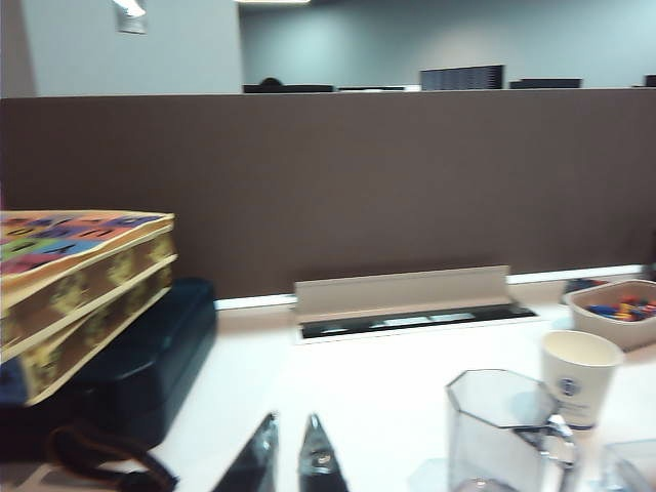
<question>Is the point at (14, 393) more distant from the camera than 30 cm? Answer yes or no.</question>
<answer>Yes</answer>
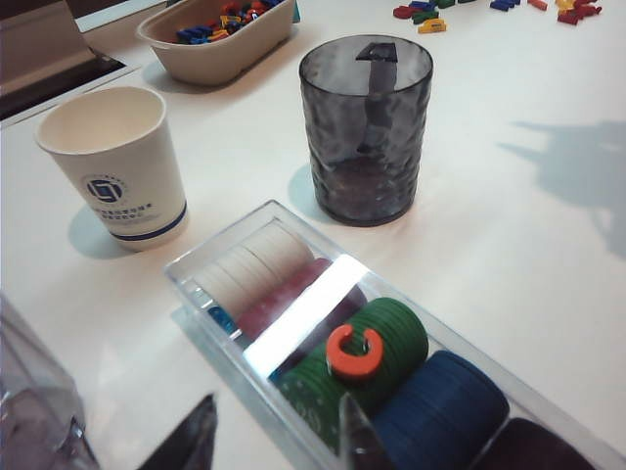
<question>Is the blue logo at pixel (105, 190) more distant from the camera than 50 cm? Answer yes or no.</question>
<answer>No</answer>
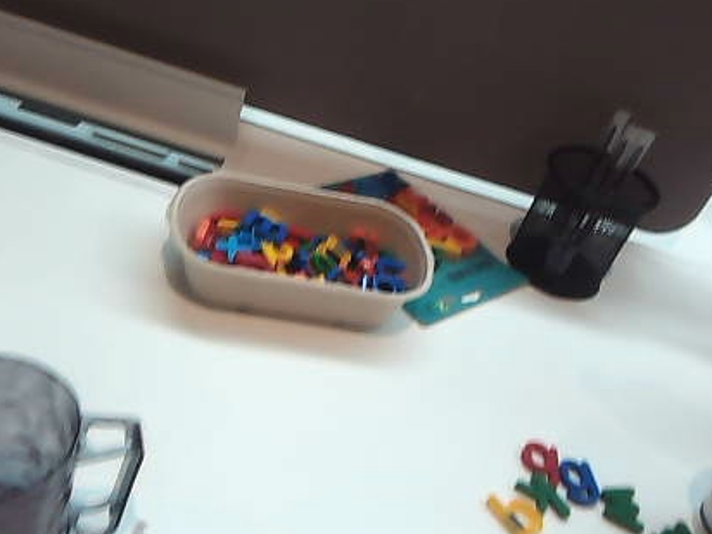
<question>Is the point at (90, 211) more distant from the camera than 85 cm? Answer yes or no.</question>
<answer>No</answer>
